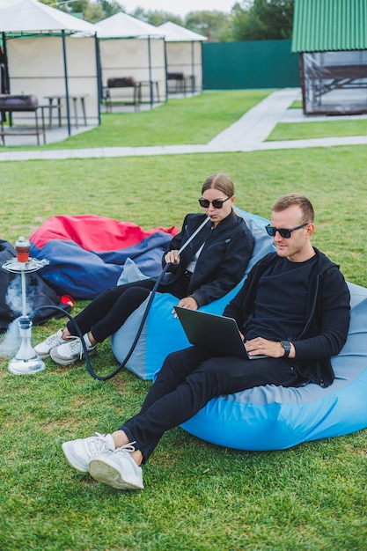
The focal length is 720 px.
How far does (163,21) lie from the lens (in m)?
62.7

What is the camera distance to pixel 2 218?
825 centimetres

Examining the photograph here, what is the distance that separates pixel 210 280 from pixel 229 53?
3283 centimetres

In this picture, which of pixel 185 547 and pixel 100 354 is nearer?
pixel 185 547

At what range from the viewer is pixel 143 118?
2016 cm

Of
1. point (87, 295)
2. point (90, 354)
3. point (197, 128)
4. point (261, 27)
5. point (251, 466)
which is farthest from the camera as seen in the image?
point (261, 27)

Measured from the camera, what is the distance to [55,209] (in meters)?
8.76

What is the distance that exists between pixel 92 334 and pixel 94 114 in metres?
15.8

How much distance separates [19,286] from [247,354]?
7.53 feet

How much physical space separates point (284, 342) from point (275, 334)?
17 centimetres

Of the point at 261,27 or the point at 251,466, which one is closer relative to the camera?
the point at 251,466

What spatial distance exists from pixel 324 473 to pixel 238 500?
460 mm

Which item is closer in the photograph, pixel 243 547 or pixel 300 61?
pixel 243 547

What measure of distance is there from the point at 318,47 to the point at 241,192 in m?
9.86

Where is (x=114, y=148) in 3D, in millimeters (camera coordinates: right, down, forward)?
(-1344, -2490, 14125)

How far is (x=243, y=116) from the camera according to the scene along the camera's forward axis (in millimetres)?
19641

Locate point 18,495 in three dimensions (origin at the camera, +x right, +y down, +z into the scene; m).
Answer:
(-0.72, 0.95, 3.14)

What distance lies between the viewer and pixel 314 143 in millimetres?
13680

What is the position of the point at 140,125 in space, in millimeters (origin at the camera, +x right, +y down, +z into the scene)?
(-1090, -3793, 18234)

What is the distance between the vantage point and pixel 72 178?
35.8ft

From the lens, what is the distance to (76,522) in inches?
115

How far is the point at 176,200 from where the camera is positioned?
29.7 ft

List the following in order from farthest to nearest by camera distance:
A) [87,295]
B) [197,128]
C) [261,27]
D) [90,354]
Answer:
[261,27]
[197,128]
[87,295]
[90,354]
